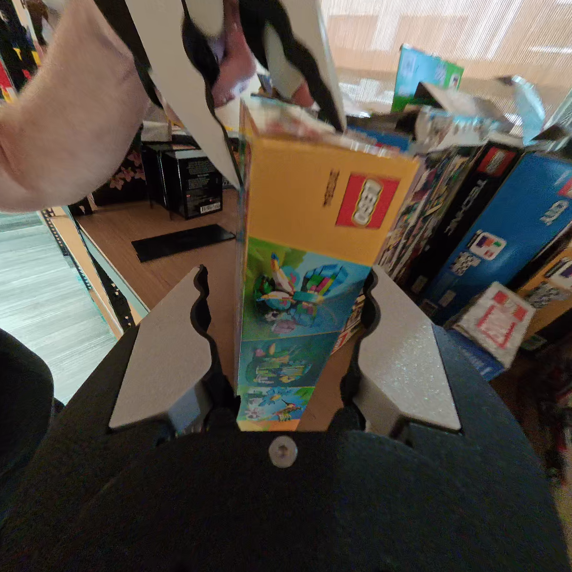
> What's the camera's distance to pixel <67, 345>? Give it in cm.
Somewhere near 152cm.
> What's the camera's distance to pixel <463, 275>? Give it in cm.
Somewhere near 35cm.
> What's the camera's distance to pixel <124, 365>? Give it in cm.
Somewhere near 7cm.
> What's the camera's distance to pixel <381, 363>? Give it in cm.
Somewhere near 7cm.
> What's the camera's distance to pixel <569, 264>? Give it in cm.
Somewhere near 25cm.
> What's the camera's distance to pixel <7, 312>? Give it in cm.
Somewhere near 163cm.
